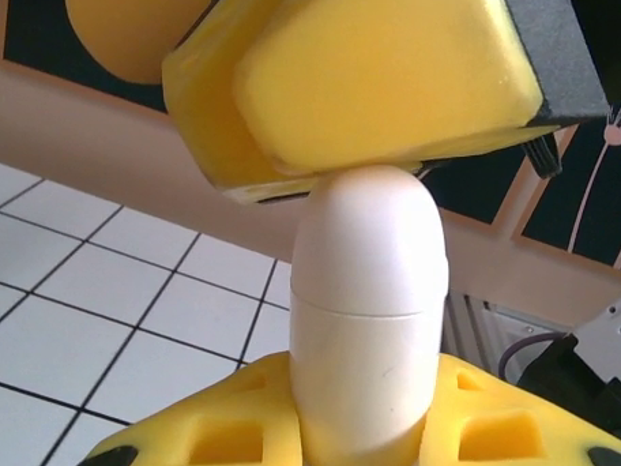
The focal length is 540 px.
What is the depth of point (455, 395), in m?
0.075
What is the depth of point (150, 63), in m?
0.661
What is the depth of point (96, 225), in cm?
60.9
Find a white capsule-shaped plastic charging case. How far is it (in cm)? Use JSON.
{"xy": [367, 286], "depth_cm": 6.5}
